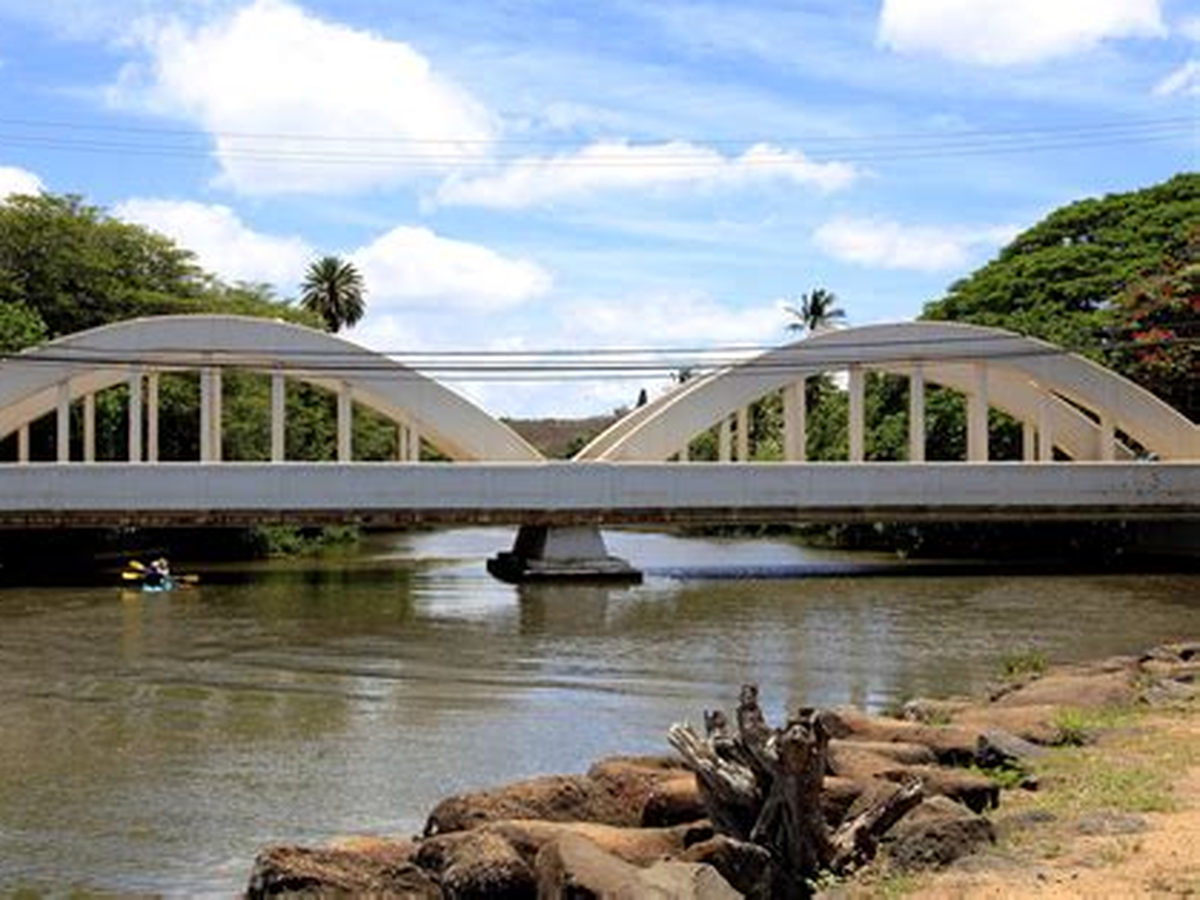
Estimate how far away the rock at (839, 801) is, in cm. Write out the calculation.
Endpoints: (835, 776), (835, 826)
True size ≈ 30.6 cm
Apparent size = 826 − 776 = 50 px
Focal length ≈ 1490 px
Distance = focal length × true size / apparent size = 1490 × 30.6 / 50 = 911.9 cm
